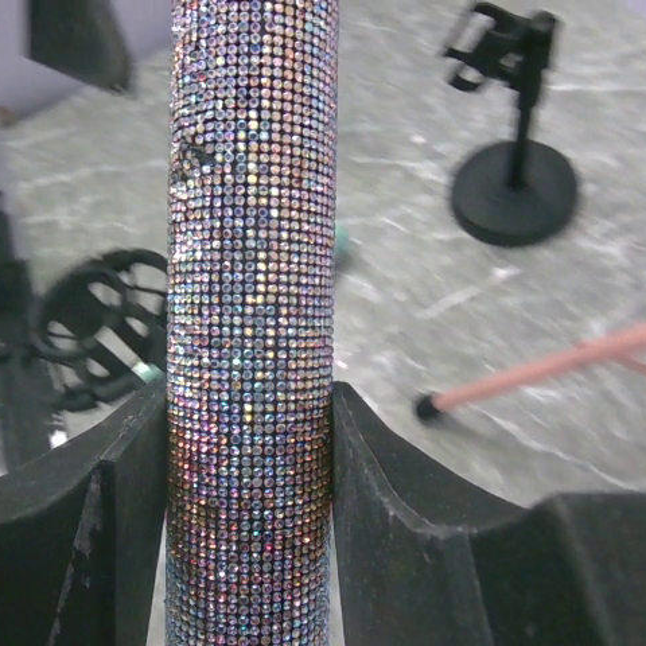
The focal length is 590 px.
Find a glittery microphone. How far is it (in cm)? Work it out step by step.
Position in the image: (256, 47)
Edge pixels: (168, 321), (331, 324)
Apparent span = sqrt((331 - 168)^2 + (324 - 321)^2) = 163 px
Physical span ≈ 3.5 cm
Distance = focal length * physical span / apparent span = 590 * 3.5 / 163 = 12.7 cm
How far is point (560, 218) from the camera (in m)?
0.51
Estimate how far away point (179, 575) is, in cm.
12.2
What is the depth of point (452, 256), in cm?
53.0
